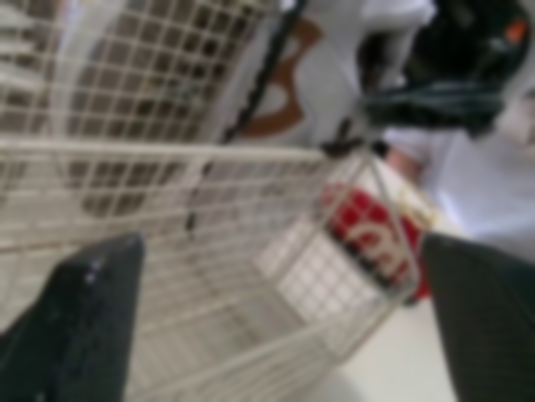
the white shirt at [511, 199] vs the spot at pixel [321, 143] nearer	The spot at pixel [321, 143].
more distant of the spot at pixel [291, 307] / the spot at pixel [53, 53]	The spot at pixel [291, 307].
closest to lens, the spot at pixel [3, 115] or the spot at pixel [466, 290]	The spot at pixel [466, 290].
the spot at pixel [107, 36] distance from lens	22.9 cm.
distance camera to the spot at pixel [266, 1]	24.4 cm.
